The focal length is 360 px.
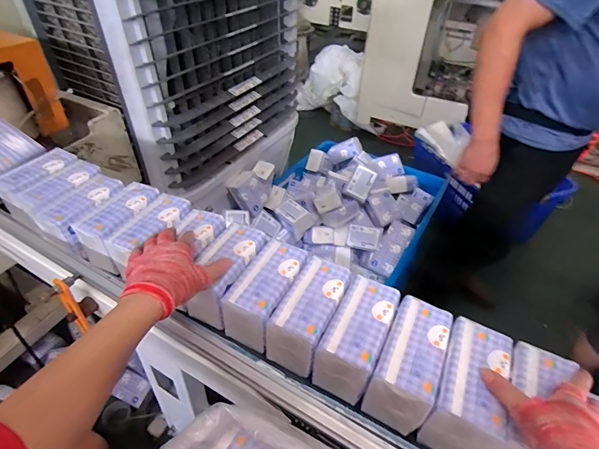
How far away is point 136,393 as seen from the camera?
1229mm

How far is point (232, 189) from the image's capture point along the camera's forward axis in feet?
3.858

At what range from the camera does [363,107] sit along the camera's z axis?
2384 millimetres

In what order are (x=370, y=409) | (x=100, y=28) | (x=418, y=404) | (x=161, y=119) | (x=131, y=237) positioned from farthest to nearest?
(x=161, y=119) → (x=100, y=28) → (x=131, y=237) → (x=370, y=409) → (x=418, y=404)

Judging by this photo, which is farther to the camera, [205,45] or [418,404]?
[205,45]

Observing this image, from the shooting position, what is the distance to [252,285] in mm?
451

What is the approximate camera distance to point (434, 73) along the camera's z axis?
8.126 ft

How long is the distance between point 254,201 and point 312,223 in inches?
9.11

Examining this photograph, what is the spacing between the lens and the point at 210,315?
0.525 meters

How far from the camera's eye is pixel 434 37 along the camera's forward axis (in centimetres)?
233.2

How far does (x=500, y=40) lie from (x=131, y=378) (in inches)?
57.69

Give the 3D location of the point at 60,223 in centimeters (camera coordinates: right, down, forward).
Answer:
(-34.4, -0.2, 52.4)

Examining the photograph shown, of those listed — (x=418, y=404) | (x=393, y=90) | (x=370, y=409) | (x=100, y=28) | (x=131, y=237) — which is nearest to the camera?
(x=418, y=404)

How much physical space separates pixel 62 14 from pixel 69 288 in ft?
2.146

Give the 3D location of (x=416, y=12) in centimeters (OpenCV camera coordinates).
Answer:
(61.7, -112.0, 191.9)

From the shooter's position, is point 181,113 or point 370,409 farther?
point 181,113

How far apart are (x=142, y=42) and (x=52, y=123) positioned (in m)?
0.253

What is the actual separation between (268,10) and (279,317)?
98.9 cm

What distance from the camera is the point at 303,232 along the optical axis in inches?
51.80

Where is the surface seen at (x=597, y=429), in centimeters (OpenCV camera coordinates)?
(24.4, 16.8, 29.7)

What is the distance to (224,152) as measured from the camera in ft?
3.639

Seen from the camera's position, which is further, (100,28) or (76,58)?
(76,58)

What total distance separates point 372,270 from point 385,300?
79.9cm
